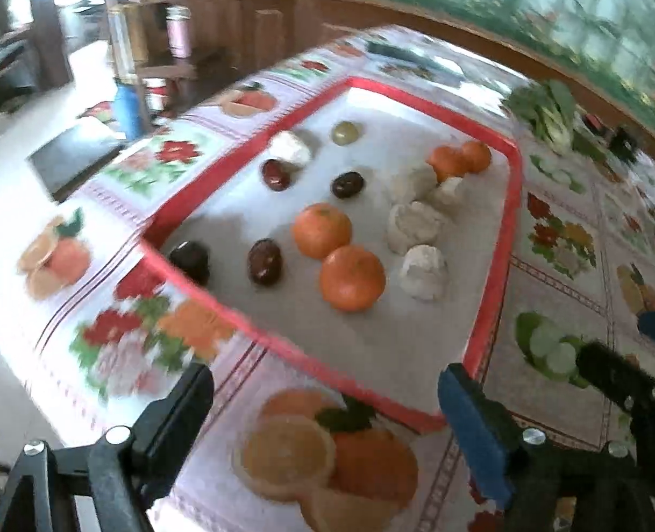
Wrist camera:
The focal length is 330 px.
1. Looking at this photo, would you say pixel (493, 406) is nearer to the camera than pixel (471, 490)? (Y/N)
Y
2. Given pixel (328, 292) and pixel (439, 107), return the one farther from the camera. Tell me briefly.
It would be pixel (439, 107).
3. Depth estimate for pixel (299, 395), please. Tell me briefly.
Around 16.0 cm.
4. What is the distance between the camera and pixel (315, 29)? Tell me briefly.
118.1 cm, roughly.
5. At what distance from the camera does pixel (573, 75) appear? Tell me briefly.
86.1 cm from the camera.
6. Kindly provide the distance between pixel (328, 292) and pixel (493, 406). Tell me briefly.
Just about 10.9 cm.
